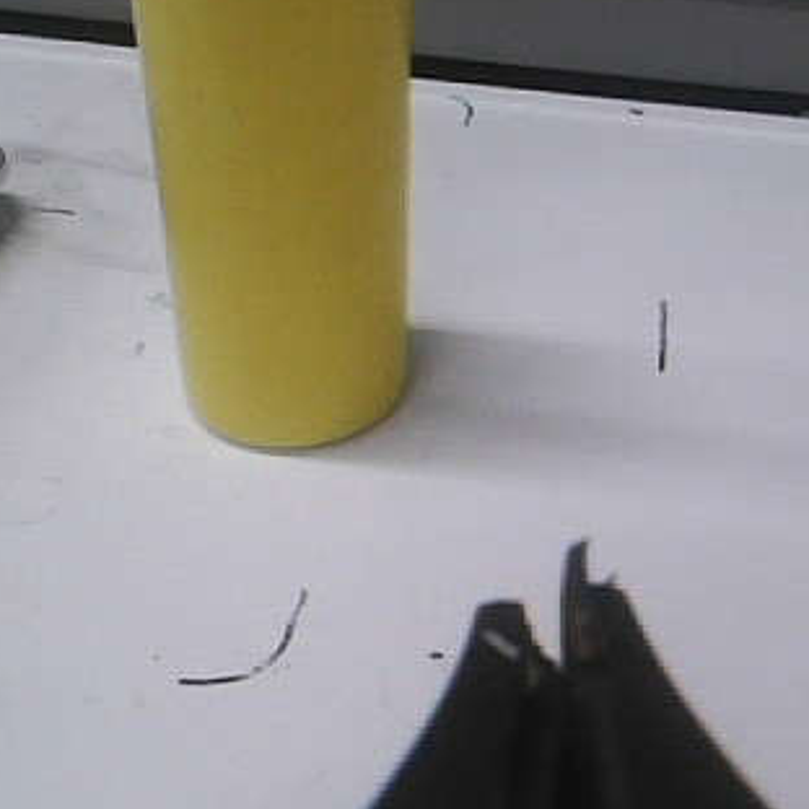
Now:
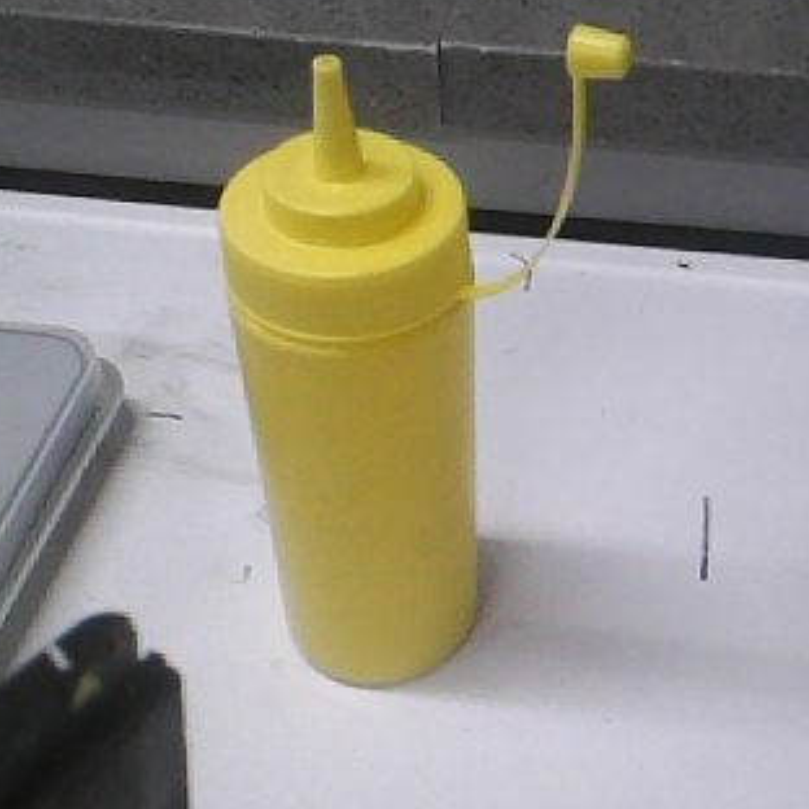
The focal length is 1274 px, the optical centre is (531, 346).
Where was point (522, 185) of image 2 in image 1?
[466, 34]
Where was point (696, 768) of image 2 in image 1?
[653, 537]
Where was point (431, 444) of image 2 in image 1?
[356, 103]
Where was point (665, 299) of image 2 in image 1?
[616, 137]
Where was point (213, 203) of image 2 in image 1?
[126, 41]
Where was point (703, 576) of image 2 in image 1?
[661, 368]
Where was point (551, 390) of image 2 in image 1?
[491, 207]
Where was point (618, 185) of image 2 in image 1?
[567, 29]
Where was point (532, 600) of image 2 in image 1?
[467, 383]
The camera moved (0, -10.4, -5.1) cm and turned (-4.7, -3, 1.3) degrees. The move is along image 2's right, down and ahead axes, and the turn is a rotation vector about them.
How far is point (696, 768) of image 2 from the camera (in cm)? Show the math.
Same point in image 1: (653, 537)
Lens distortion: small
Without the rotation = (653, 537) rotated by (4.7, 3, -1.3) degrees = (722, 429)
Disparity in y = 429 − 768 = -339 px
Pixels from centre = 429 − 346 = 83 px
Depth = (focal length × move down − pixels from centre × move ahead) ÷ disparity = (1274 × (-10.4) − 83 × (-5.1)) ÷ (-339) = (-13249.6 − (-423.3)) ÷ (-339) = -12826.3 ÷ (-339) = 37.8 cm
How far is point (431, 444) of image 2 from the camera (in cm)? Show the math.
Same point in image 1: (356, 103)
Lens distortion: small
Without the rotation = (356, 103) rotated by (4.7, 3, -1.3) degrees = (414, -2)
Disparity in y = -2 − 444 = -446 px
Pixels from centre = -2 − 346 = -348 px
Depth = (focal length × move down − pixels from centre × move ahead) ÷ disparity = (1274 × (-10.4) − (-348) × (-5.1)) ÷ (-446) = (-13249.6 − 1774.8) ÷ (-446) = -15024.4 ÷ (-446) = 33.7 cm
